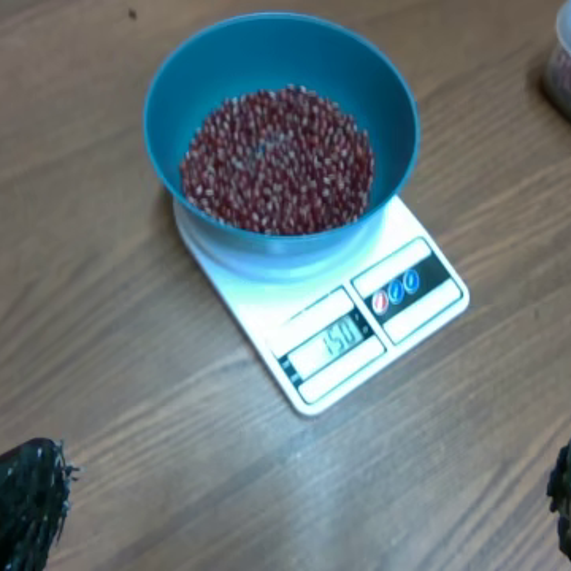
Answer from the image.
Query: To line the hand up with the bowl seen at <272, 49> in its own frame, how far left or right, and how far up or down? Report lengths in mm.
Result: 31 millimetres to the left and 63 millimetres up
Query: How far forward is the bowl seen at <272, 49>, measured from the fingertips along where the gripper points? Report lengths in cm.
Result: 32.1 centimetres
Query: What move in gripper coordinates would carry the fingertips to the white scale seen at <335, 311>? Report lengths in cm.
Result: 1.3 centimetres to the right, 9.9 centimetres down and 24.1 centimetres forward
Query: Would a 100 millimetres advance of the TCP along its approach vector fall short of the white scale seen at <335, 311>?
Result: yes
